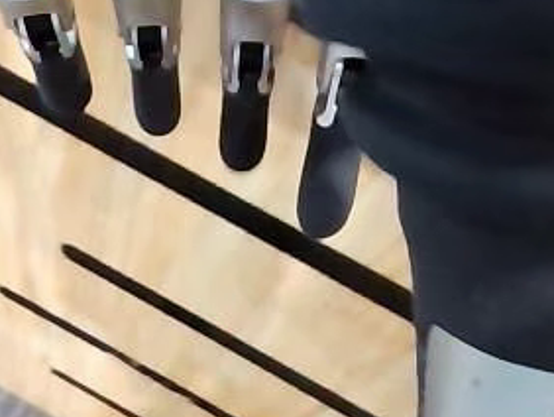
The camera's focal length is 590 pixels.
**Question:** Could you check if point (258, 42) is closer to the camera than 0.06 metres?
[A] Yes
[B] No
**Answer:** [B] No

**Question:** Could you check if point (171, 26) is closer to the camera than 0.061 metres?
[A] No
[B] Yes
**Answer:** [A] No

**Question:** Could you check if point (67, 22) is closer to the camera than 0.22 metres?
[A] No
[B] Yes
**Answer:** [B] Yes

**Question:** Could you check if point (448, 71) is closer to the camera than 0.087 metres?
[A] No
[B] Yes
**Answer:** [B] Yes

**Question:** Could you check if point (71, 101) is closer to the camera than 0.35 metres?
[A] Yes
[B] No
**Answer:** [A] Yes

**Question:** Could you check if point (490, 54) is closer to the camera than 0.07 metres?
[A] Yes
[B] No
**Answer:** [A] Yes

